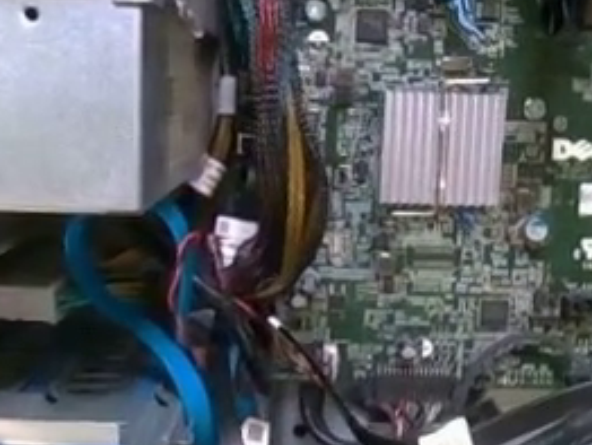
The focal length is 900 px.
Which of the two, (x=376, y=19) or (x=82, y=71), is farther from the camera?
(x=376, y=19)

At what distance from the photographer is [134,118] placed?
18.6 cm

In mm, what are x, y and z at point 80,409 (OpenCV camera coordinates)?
(-52, 45, 213)

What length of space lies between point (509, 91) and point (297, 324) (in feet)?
0.38

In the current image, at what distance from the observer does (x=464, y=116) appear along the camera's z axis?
0.32 meters

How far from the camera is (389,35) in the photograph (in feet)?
1.06

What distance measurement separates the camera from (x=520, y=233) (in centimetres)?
33.3

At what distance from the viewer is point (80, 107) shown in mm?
185

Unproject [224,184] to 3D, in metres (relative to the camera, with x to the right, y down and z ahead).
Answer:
(-0.026, -0.014, 0.332)

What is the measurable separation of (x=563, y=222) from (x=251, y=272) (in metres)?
0.13

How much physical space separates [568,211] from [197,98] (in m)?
0.14

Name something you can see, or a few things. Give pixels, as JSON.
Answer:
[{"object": "blue flat cable", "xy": [177, 351]}]

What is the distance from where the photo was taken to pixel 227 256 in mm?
290

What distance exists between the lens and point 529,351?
13.47 inches

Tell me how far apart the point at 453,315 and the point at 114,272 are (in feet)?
0.44

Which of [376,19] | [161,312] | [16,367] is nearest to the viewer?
[16,367]

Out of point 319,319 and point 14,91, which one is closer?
point 14,91

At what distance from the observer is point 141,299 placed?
0.879 feet
